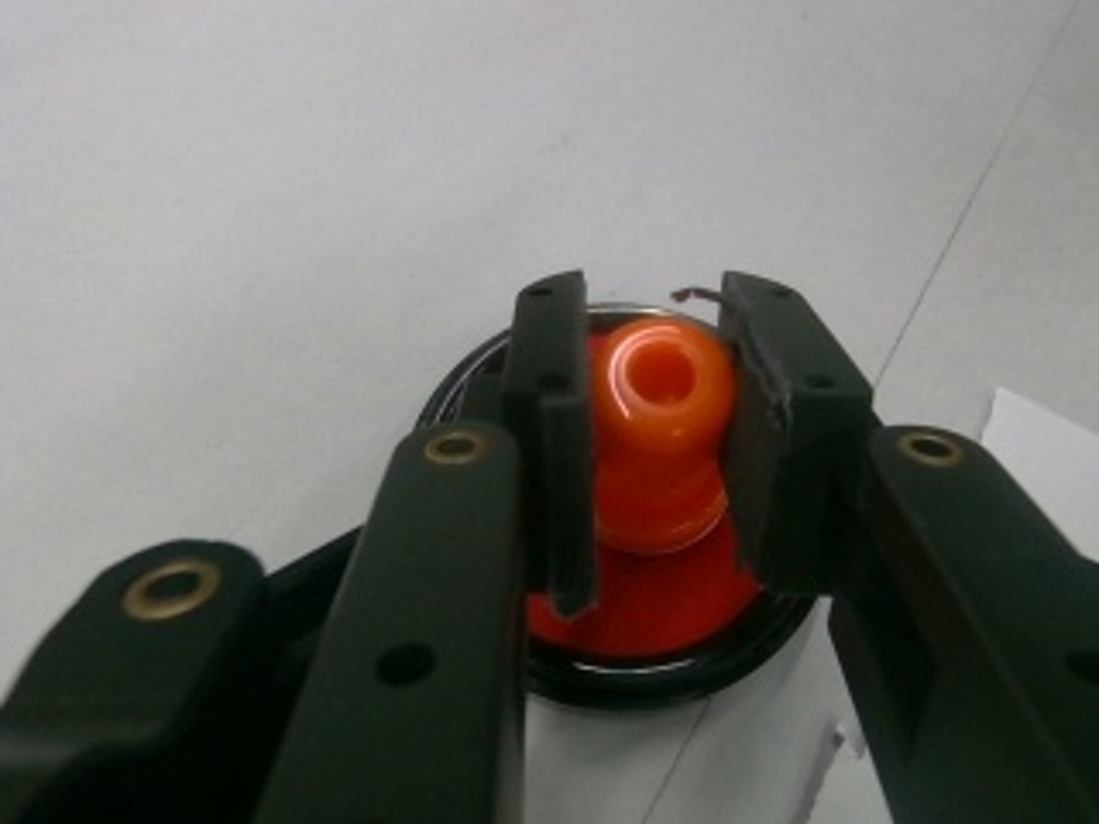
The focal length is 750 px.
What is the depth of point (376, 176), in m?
0.165
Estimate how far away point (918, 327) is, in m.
0.149
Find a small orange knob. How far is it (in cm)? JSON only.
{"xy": [664, 389], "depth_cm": 10.1}
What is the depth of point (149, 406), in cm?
13.6
